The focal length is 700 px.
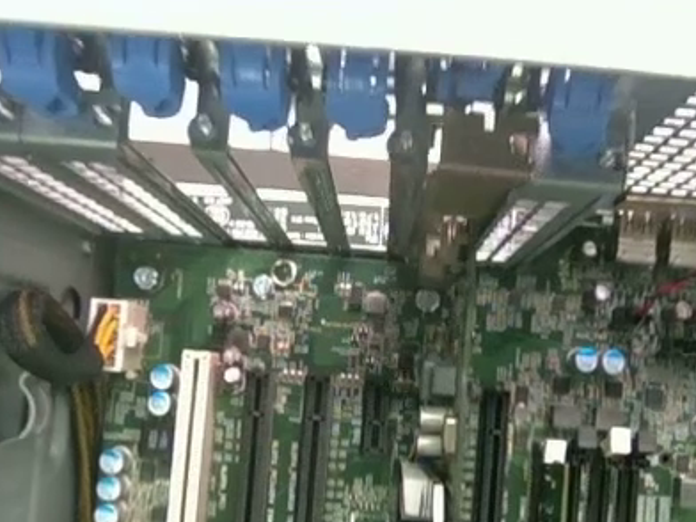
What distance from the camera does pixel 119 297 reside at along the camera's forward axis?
0.827ft

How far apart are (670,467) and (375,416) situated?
0.106m

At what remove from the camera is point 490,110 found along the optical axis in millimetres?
141

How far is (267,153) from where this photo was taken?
14.9cm

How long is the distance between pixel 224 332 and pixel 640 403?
0.149 meters

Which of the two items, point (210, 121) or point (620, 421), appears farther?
point (620, 421)

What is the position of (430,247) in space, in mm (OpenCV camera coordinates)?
(24, -4, 204)

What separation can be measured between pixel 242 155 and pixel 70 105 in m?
0.034

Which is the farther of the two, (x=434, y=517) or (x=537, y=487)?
(x=537, y=487)

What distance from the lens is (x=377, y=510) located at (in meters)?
0.236

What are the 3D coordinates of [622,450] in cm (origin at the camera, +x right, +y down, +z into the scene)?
(8.9, 6.1, 21.7)

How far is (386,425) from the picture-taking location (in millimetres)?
240

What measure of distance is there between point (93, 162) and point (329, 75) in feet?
0.196

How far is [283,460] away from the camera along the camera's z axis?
9.44 inches

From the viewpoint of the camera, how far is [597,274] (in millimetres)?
245

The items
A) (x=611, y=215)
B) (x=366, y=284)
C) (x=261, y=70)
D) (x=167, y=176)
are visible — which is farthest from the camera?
(x=366, y=284)

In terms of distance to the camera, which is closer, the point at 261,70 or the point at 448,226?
the point at 261,70

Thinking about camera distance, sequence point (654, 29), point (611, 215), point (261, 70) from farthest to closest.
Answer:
1. point (611, 215)
2. point (261, 70)
3. point (654, 29)

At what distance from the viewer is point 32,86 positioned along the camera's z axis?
138 mm

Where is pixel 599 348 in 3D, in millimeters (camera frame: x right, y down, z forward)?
(89, 31, 240)

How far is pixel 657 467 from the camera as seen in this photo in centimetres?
23.3

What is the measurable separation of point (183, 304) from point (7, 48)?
0.128 meters

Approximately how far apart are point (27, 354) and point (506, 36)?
0.147 metres
